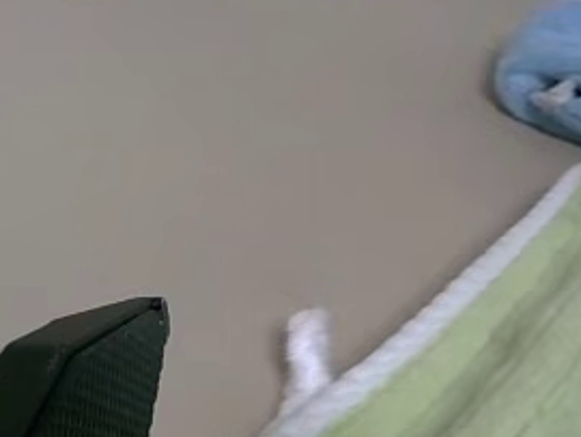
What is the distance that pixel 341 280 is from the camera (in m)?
0.27

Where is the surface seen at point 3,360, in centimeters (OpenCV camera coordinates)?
(-2.6, 1.3, 7.8)

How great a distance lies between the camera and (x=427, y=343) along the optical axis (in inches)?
9.50

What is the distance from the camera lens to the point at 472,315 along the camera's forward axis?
0.841 ft

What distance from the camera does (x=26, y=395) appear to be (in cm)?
7.1

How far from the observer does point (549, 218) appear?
32.8 cm

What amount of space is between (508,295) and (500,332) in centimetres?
2.2

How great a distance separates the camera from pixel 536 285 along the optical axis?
0.28 meters

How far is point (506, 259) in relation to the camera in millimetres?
291

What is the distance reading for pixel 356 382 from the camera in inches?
8.78

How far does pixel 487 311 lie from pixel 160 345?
176 millimetres

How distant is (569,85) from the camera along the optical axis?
0.41 metres

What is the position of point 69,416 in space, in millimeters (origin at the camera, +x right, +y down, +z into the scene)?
(-19, 17, 74)

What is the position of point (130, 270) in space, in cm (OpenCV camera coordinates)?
(-4.5, 1.5, 24.8)
